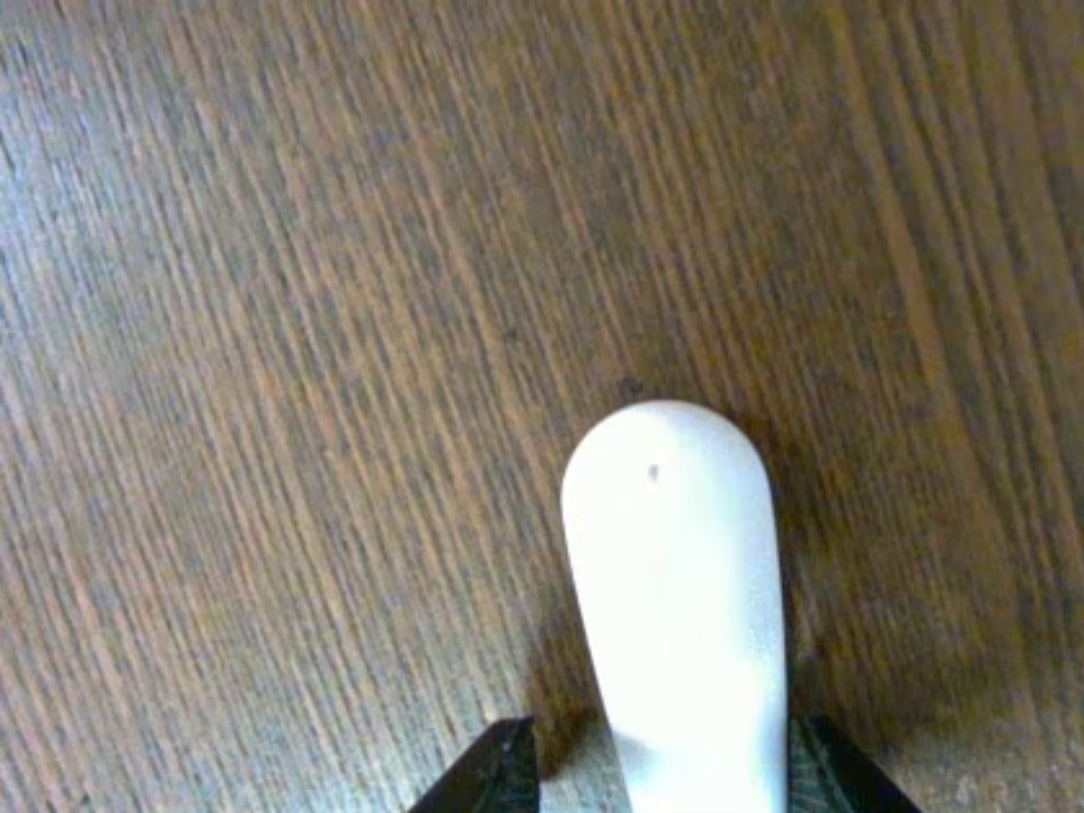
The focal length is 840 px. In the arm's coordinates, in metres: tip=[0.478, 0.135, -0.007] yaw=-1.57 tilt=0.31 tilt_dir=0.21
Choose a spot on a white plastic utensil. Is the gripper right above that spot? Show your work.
White plastic utensil: at (669, 514)
Spot straight below the gripper: (659, 763)
Error right in the picture ≈ 0.001 m
Error up in the picture ≈ 0.030 m
Picture right, in the arm's axes = (cos(yaw), sin(yaw)) = (cos(-1.57), sin(-1.57)) = (0.001, -1.000)
Picture up, in the arm's axes = (-sin(yaw), cos(yaw)) = (1.000, 0.001)
Move = error right * picture right + error up * picture up = 0.001 * (0.001, -1.000) + 0.030 * (1.000, 0.001) = (0.030, -0.001) m
Goal = tip + move = (0.478, 0.135) + (0.030, -0.001) = (0.508, 0.134) m
Distance to move = sqrt(0.030^2 + (-0.001)^2) = 0.030 m
Lined up (within 0.02 m)? 0.030 >= 0.02, so no
